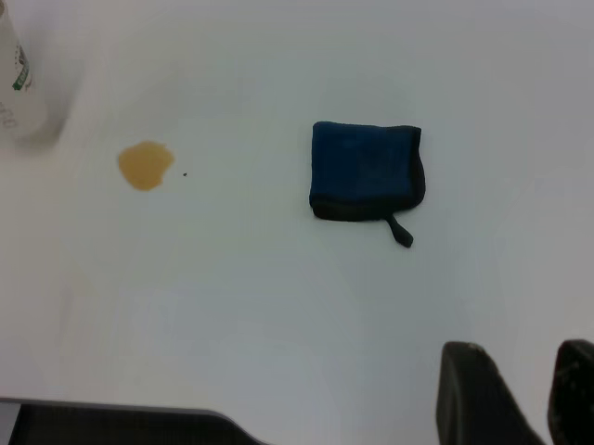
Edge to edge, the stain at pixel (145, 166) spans 5.6 centimetres.
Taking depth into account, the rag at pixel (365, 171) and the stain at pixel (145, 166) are 23.7 centimetres apart.
